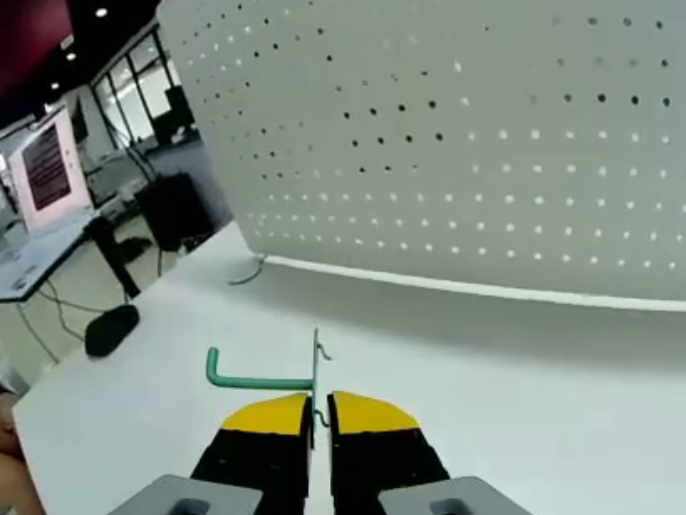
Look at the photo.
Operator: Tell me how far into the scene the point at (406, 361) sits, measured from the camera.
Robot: 11.2 in
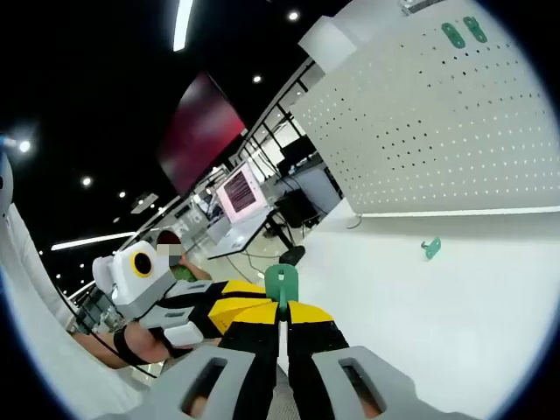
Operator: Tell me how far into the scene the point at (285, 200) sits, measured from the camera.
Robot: 106.7 in
